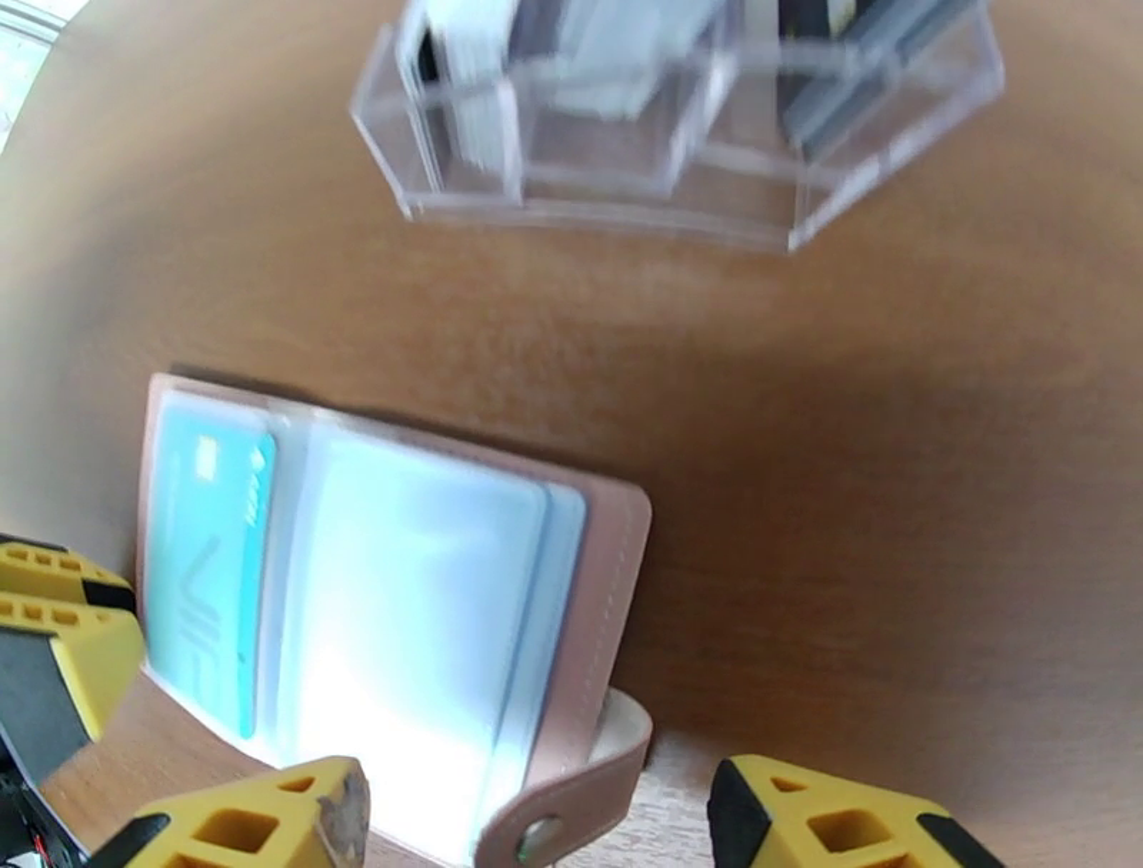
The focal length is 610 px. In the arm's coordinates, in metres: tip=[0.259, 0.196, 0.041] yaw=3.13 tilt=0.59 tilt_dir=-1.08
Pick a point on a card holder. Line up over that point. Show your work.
Card holder: at (437, 586)
Going straight down, the gripper lands at: (574, 771)
Gap right in the picture ≈ -0.039 m
Gap up in the picture ≈ 0.026 m
Picture right, in the arm's axes = (cos(yaw), sin(yaw)) = (cos(3.13), sin(3.13)) = (-1.000, 0.012)
Picture up, in the arm's axes = (-sin(yaw), cos(yaw)) = (-0.012, -1.000)
Move = gap right × picture right + gap up × picture up = -0.039 × (-1.000, 0.012) + 0.026 × (-0.012, -1.000) = (0.039, -0.026) m
Goal = tip + move = (0.259, 0.196) + (0.039, -0.026) = (0.298, 0.170) m
Distance to move = √(0.039² + (-0.026)²) = 0.047 m
Already lined up (within 0.02 m)? 0.047 ≥ 0.02, so no
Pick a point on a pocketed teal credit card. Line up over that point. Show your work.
Pocketed teal credit card: at (212, 474)
Going straight down, the gripper lands at: (574, 771)
Gap right in the picture ≈ -0.110 m
Gap up in the picture ≈ 0.051 m
Picture right, in the arm's axes = (cos(yaw), sin(yaw)) = (cos(3.13), sin(3.13)) = (-1.000, 0.012)
Picture up, in the arm's axes = (-sin(yaw), cos(yaw)) = (-0.012, -1.000)
Move = gap right × picture right + gap up × picture up = -0.110 × (-1.000, 0.012) + 0.051 × (-0.012, -1.000) = (0.109, -0.052) m
Goal = tip + move = (0.259, 0.196) + (0.109, -0.052) = (0.368, 0.144) m
Distance to move = √(0.109² + (-0.052)²) = 0.121 m
Already lined up (within 0.02 m)? 0.121 ≥ 0.02, so no
